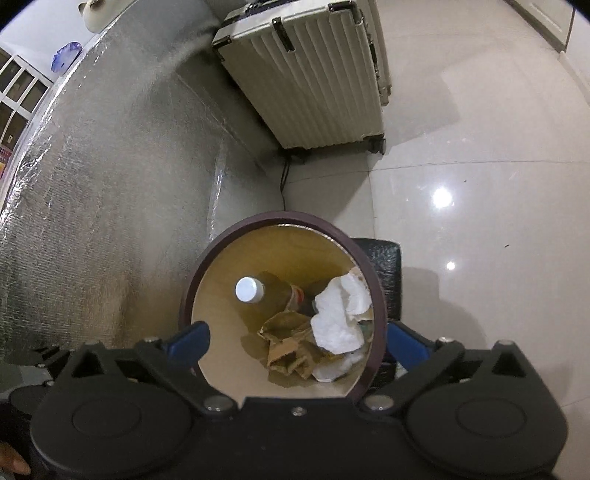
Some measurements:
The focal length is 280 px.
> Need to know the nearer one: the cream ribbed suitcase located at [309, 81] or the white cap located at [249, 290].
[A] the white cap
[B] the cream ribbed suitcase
[A]
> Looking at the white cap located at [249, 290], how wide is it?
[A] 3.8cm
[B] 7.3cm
[A]
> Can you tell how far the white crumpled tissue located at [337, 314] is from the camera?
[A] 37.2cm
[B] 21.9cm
[A]
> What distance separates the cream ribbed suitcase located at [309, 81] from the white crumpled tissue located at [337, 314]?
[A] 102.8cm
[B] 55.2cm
[B]
